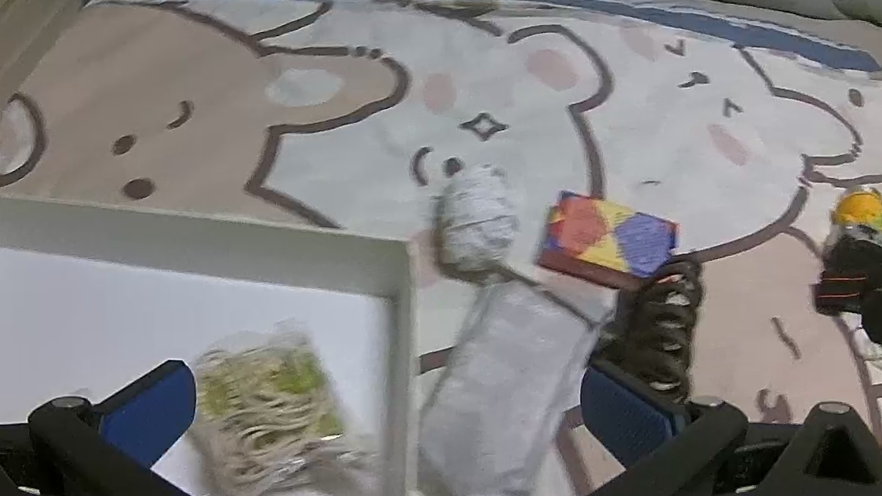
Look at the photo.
**Which horizontal direction does the shallow white box @ <12, 303> take toward the white yarn ball in this image, right or left?
[A] left
[B] right**
[B] right

**Using the white yarn ball as the anchor, which vertical direction in the image is the shallow white box @ <12, 303>? Pick up or down.
[A] down
[B] up**
[A] down

**Would a finger opening of 1.1 in be too small for the white yarn ball?
[A] No
[B] Yes**
[B] Yes

